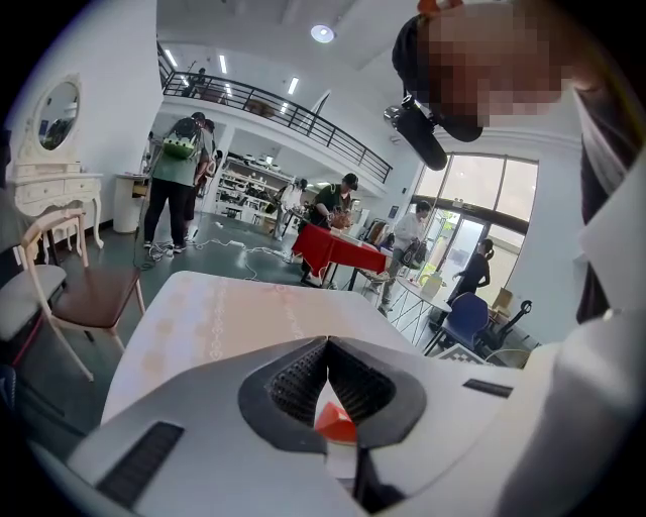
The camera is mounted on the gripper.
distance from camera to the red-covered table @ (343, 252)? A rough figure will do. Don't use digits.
four feet
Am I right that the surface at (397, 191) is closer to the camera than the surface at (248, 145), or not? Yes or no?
no
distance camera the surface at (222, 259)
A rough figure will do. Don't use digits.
five feet
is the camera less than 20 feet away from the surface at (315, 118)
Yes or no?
yes
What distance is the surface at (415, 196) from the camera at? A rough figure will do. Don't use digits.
twelve feet
